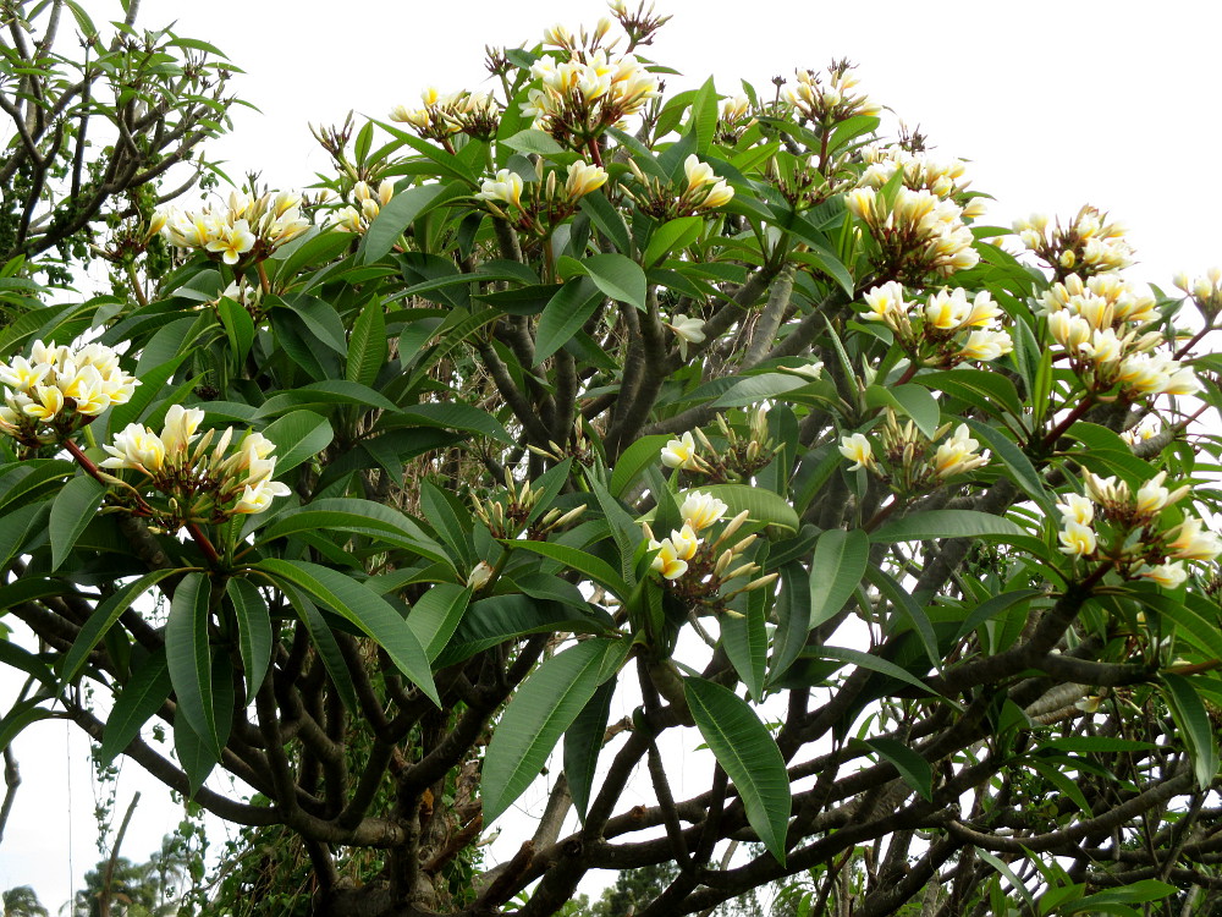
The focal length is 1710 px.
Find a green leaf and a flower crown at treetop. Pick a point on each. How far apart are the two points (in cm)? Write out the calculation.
Green leaf: pixel (192, 659), depth ≈ 206.2 cm
Flower crown at treetop: pixel (197, 468), depth ≈ 194.9 cm
Gap in the image plane ≈ 23.2 cm
Depth gap = 206.2 − 194.9 = 11.3 cm
Total distance = √(gap in the image plane² + depth gap²) = √(23.2² + 11.3²) = 25.8 cm
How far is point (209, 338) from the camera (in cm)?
252.6
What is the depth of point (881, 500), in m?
2.32
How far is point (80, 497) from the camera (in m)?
1.98
